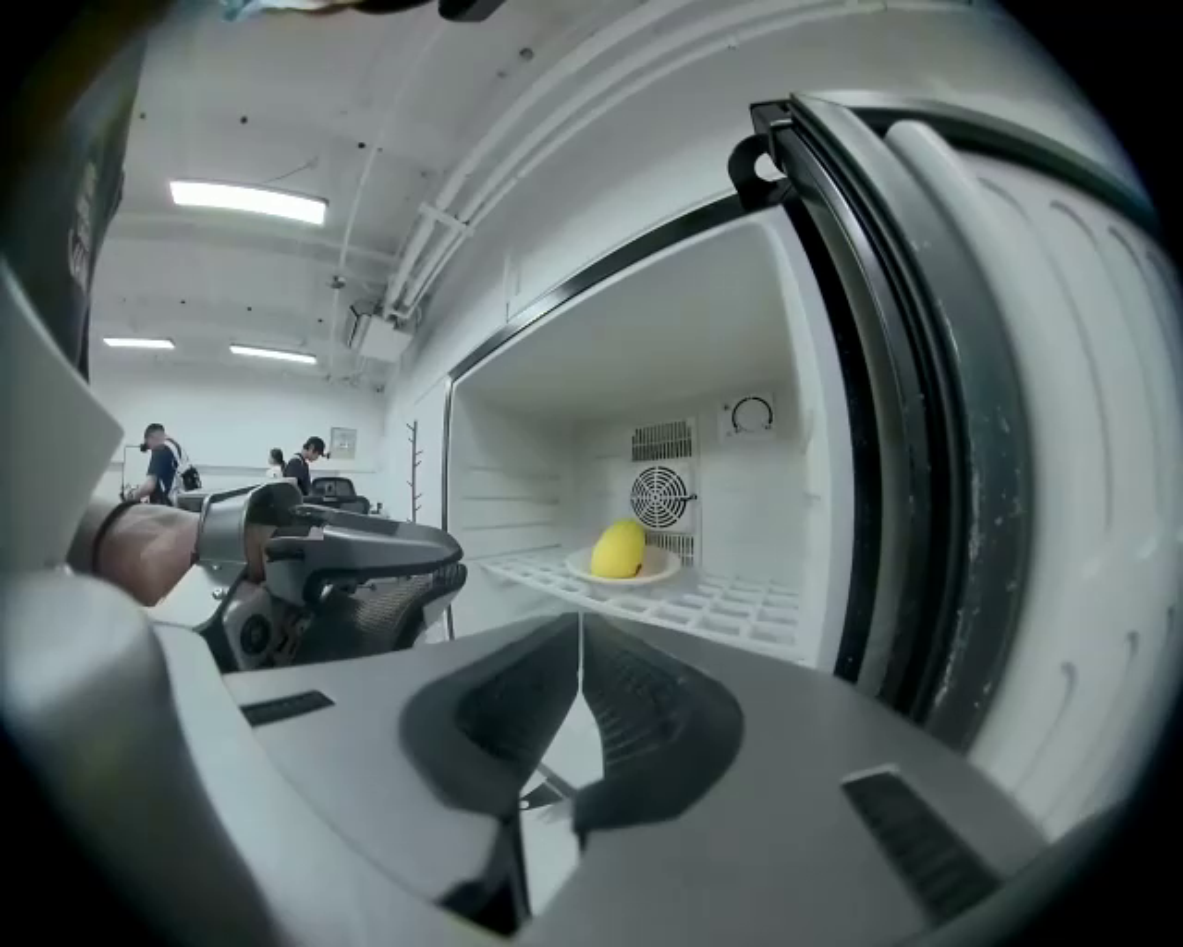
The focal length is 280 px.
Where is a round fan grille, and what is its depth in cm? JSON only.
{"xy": [655, 498], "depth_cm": 36.2}
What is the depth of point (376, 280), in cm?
205.6
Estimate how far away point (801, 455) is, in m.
0.25
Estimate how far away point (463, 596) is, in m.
0.34
